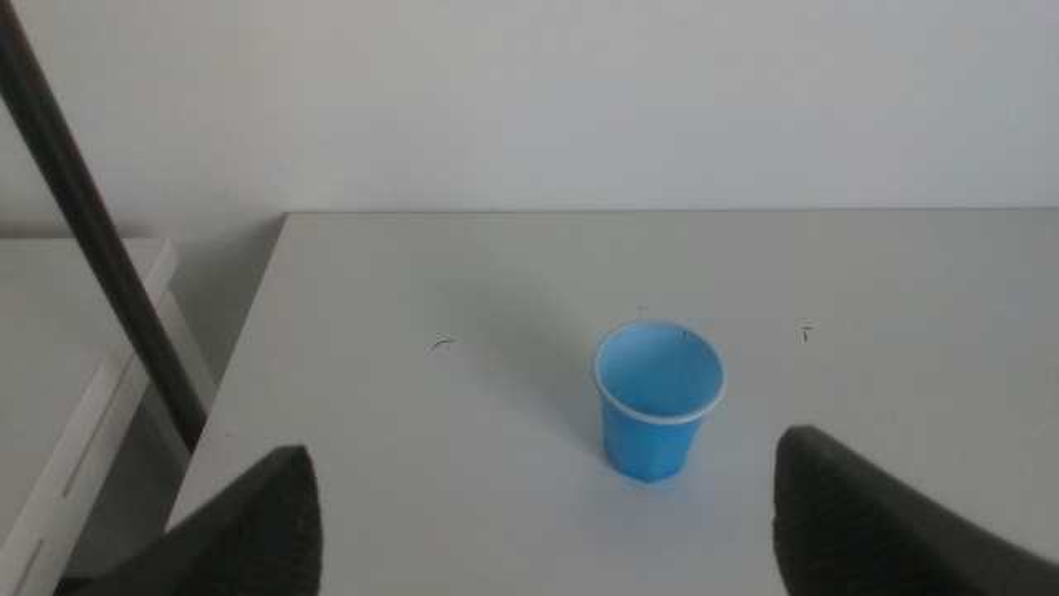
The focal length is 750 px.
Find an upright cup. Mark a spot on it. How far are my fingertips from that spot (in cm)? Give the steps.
Where the fingertips would meet: pixel (553, 493), depth ≈ 11.9 cm
Upright cup: pixel (659, 399), depth ≈ 45.9 cm
Ahead = object depth − fingertip depth = 45.9 − 11.9 = 34.0 cm
Right of the fingertips ≈ 7.6 cm
Down from the fingertips ≈ 3.1 cm
Straight-line distance = √(ahead² + right² + down²) = √(34.0² + 7.6² + 3.1²) = 35.0 cm
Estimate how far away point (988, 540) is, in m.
0.082
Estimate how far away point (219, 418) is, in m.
0.482
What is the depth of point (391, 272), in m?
0.586
